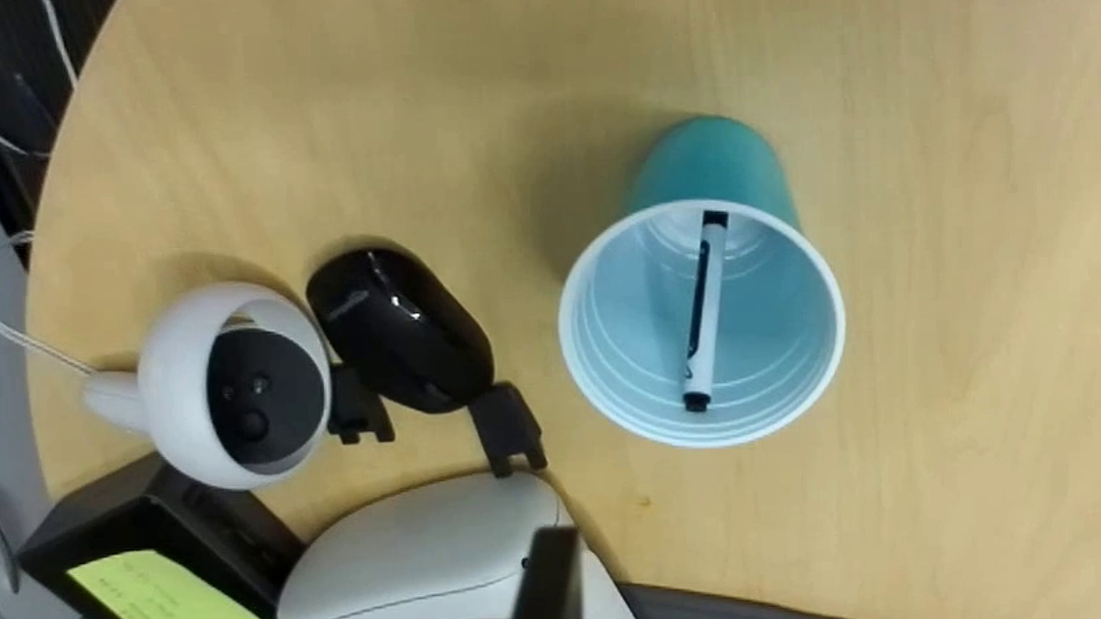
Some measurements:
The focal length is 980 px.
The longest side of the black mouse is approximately 90 millimeters.
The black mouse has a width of 57 millimeters.
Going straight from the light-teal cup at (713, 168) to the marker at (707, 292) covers 49 millimeters.
